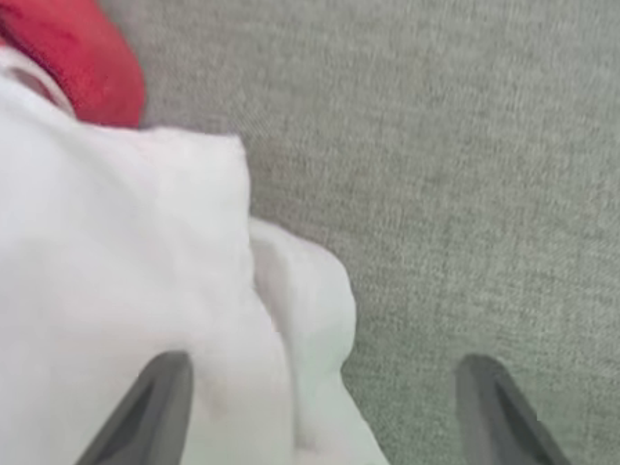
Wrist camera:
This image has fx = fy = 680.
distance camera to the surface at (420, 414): 14.7 cm.
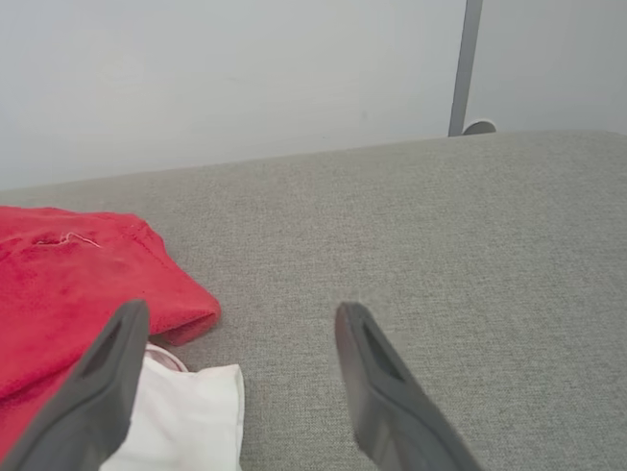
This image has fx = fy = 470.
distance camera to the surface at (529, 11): 60.5 cm.
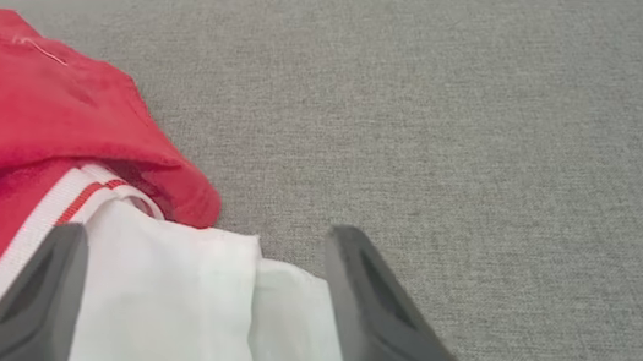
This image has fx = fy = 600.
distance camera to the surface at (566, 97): 28.0 cm.
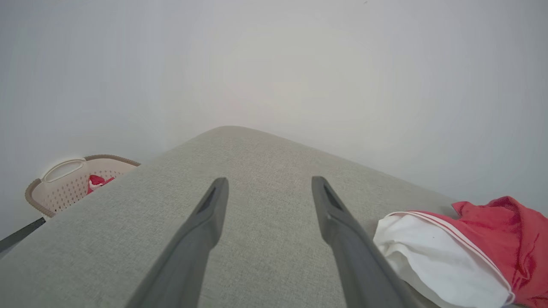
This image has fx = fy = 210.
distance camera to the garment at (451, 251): 21.8 cm.
